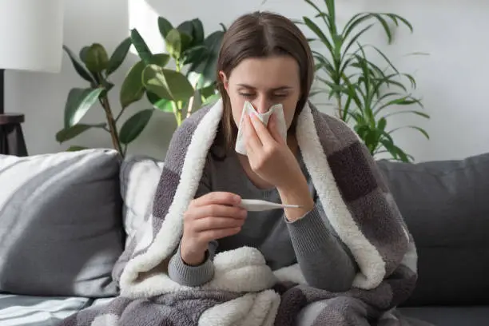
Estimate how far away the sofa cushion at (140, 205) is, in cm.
162.6
